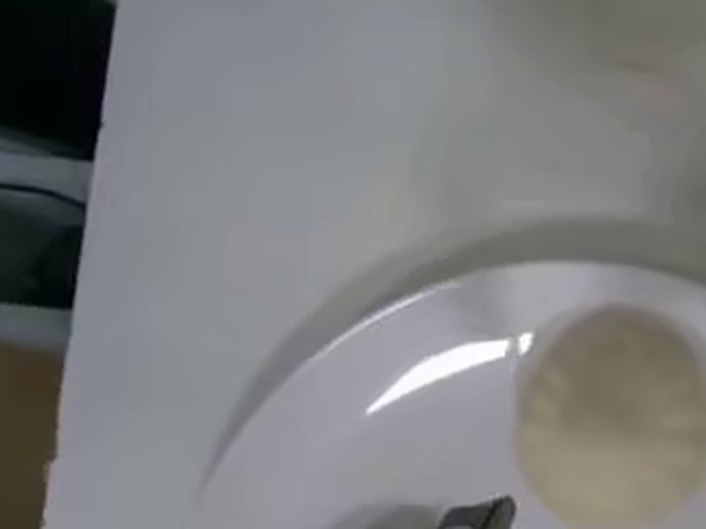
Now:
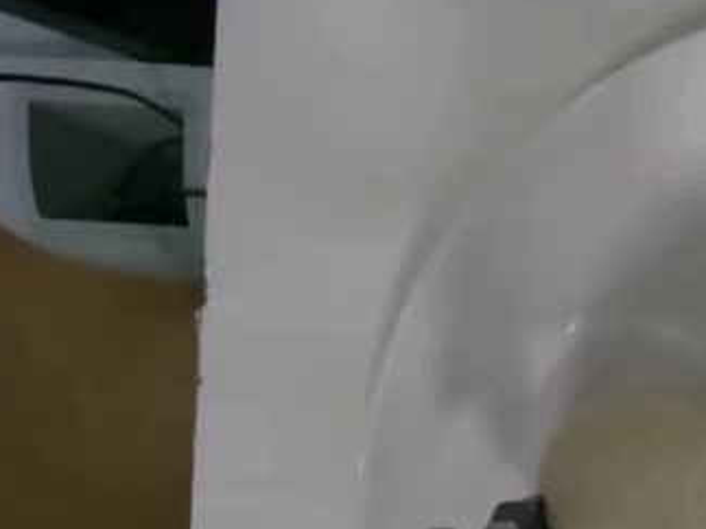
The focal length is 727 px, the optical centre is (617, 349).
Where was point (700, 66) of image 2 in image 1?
[456, 295]
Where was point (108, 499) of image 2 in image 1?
out of view
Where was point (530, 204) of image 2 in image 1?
[321, 393]
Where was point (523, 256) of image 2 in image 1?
[316, 432]
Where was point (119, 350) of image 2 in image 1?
[21, 420]
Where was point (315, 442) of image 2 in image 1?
out of view
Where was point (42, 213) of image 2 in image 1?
out of view
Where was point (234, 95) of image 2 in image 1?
[98, 286]
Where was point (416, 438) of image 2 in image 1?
out of view
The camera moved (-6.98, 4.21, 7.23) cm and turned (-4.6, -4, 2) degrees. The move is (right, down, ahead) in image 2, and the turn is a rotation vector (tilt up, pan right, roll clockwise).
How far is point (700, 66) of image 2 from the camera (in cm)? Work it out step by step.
Match in image 1: (456, 295)
Lens distortion: small
Corrected for the turn = (456, 295) rotated by (4.6, 4, -2) degrees = (505, 242)
Parallax in x = 505 - 700 = -195 px
Pixels from centre = 505 - 617 = -112 px
Depth = (focal length * move right - pixels from centre * move ahead) / parallax = (727 * (-6.98) - (-112) * 7.23) / (-195) = (-5074.46 - (-809.76)) / (-195) = -4264.7 / (-195) = 21.9 cm
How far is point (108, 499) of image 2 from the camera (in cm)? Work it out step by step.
Match in image 1: out of view, so can't triangulate
Depth ~ 102.7 cm
